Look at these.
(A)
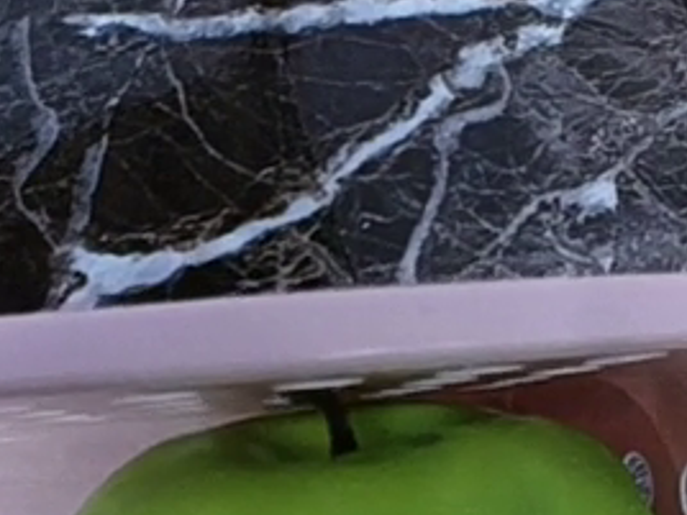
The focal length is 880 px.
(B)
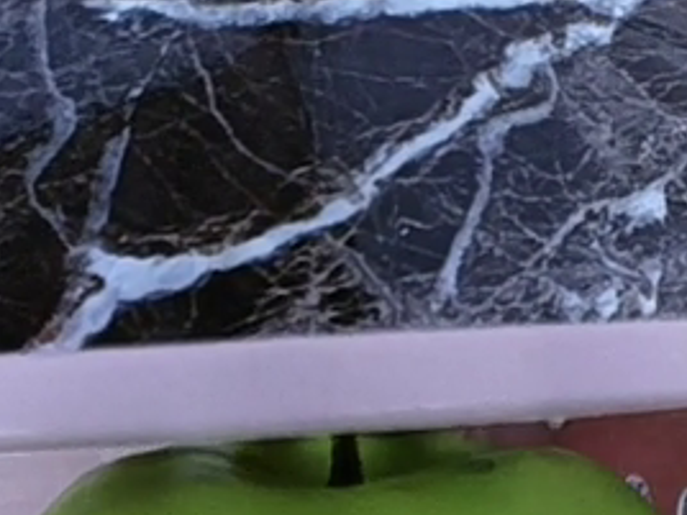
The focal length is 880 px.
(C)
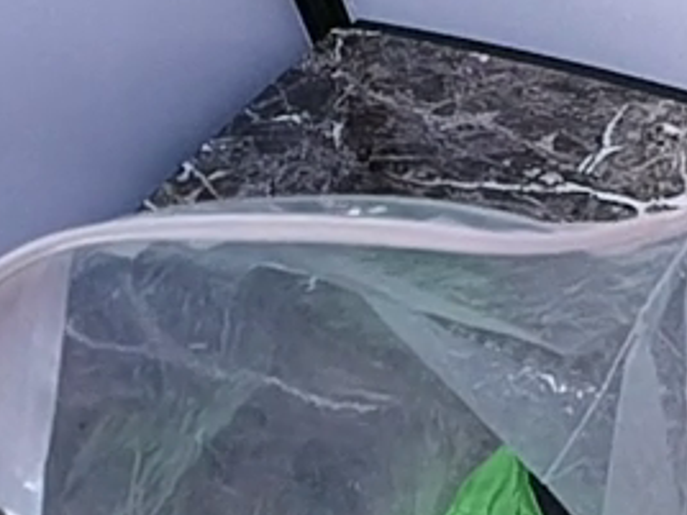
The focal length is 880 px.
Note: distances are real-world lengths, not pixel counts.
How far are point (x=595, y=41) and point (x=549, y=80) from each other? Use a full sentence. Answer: The 3D distance between point (x=595, y=41) and point (x=549, y=80) comes to 4.7 cm.
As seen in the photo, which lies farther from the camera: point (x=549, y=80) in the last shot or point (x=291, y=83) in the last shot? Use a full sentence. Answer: Depth comparison of point (x=549, y=80) in the last shot and point (x=291, y=83) in the last shot: the farther is point (x=291, y=83) in the last shot.
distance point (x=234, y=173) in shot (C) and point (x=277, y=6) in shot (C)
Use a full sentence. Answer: In the real scene, point (x=234, y=173) in shot (C) and point (x=277, y=6) in shot (C) are separated by 19.0 cm, point to point.
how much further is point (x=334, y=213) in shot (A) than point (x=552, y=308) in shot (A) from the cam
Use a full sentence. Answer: The camera's distance to point (x=334, y=213) in shot (A) is greater than its distance to point (x=552, y=308) in shot (A) by 8.3 cm.
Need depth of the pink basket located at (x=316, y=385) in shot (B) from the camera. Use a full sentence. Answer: The pink basket located at (x=316, y=385) in shot (B) has a depth from the camera of 5.5 cm.
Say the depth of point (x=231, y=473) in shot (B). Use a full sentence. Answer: The depth at point (x=231, y=473) in shot (B) is 7.3 cm.
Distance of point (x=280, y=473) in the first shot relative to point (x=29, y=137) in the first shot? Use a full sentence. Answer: A string stretched from point (x=29, y=137) in the first shot to point (x=280, y=473) in the first shot would measure 9.4 cm.
